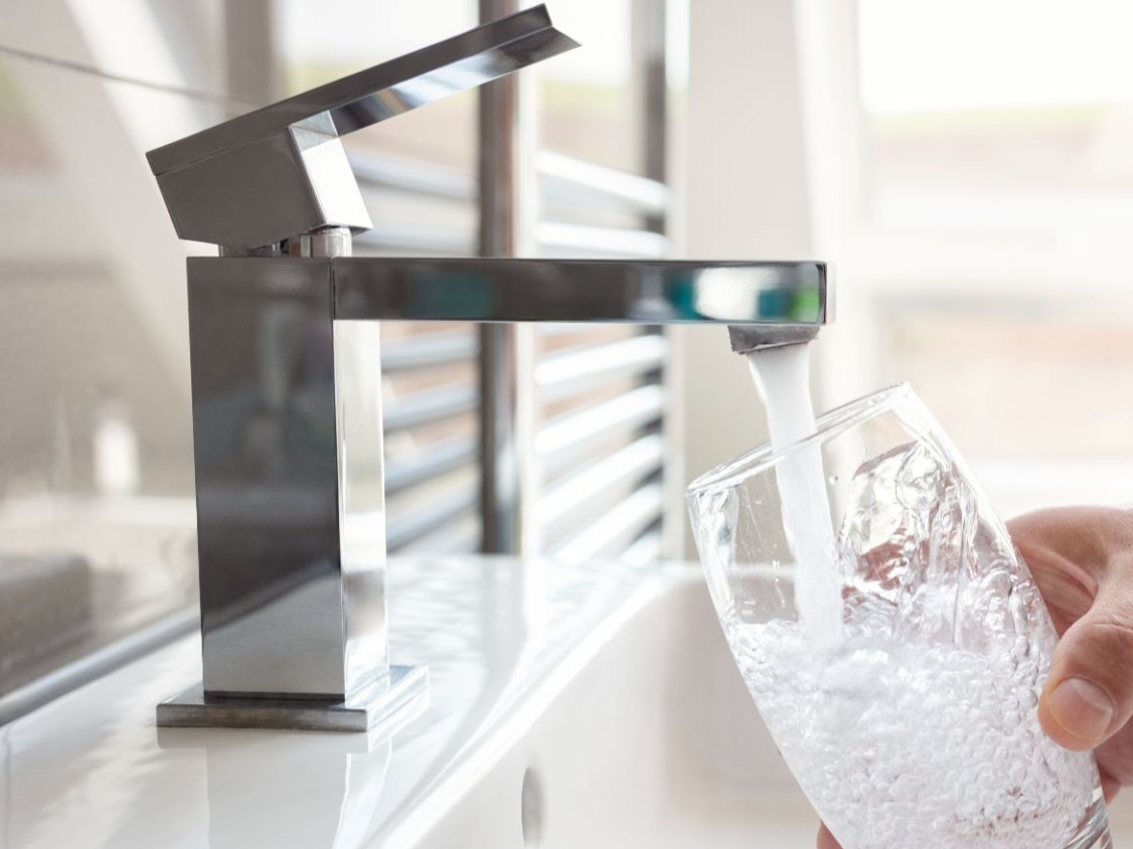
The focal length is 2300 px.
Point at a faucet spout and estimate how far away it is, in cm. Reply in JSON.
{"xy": [584, 293], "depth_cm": 52.1}
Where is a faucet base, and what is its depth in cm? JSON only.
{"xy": [298, 708], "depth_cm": 55.3}
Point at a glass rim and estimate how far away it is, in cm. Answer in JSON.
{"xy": [816, 438], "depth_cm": 49.6}
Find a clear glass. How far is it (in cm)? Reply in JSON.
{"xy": [913, 679], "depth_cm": 49.6}
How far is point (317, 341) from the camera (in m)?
0.55
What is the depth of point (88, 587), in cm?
64.0
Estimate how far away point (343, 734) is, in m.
0.55
